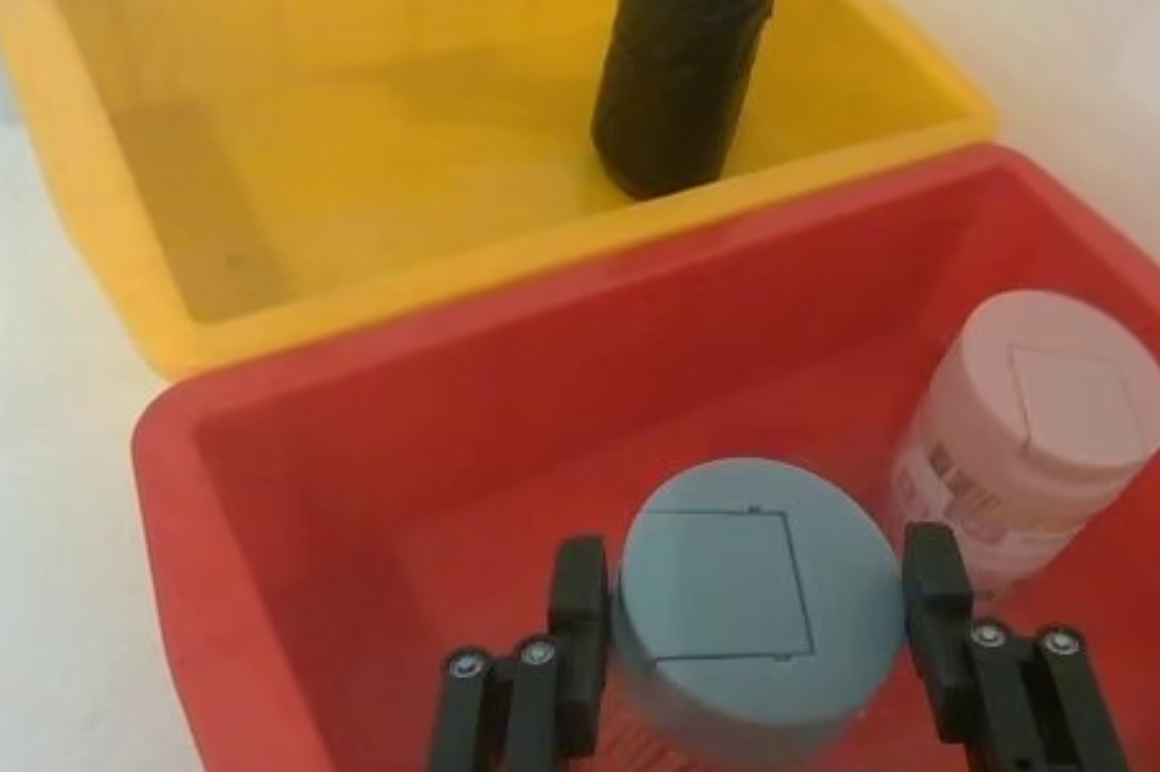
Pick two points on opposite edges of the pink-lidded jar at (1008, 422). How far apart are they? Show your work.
Actual span ≈ 4.6 cm
Edge pixels: (941, 364), (1105, 506)
Span in the image = sqrt((1105 - 941)^2 + (506 - 364)^2) = 217 px
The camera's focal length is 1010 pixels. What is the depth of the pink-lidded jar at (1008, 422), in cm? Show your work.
Depth = focal length * actual span / span in the image = 1010 * 4.6 / 217 = 21.4 cm
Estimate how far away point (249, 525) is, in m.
0.206
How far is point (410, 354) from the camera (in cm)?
20.3
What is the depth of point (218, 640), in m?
0.161
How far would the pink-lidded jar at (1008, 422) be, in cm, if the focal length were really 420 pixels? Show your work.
Depth = focal length * actual span / span in the image = 420 * 4.6 / 217 = 8.9 cm
